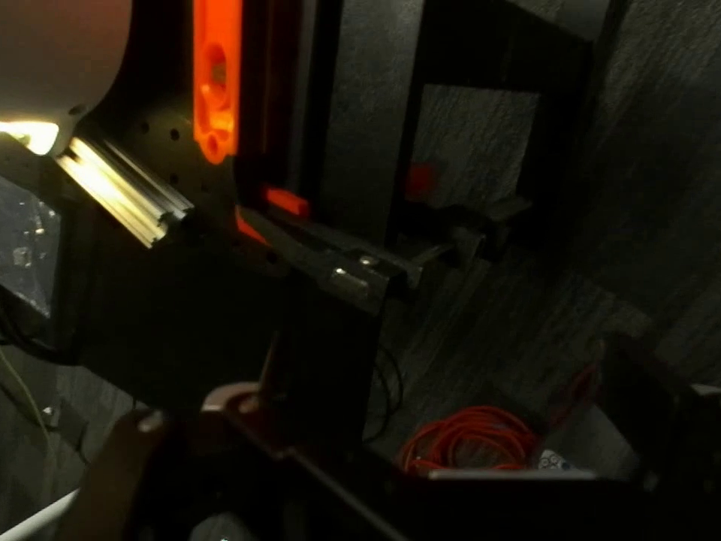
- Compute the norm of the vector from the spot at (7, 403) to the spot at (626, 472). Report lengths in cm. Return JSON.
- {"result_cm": 242.2}
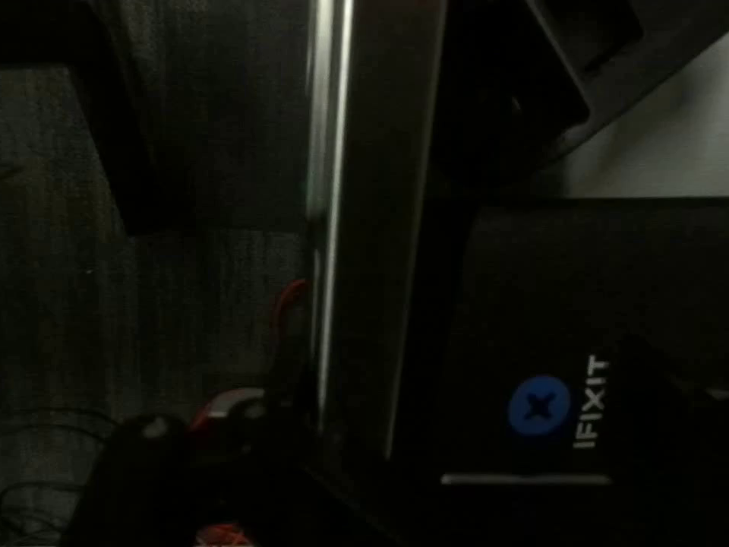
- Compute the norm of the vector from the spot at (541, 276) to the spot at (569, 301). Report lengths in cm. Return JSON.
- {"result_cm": 1.2}
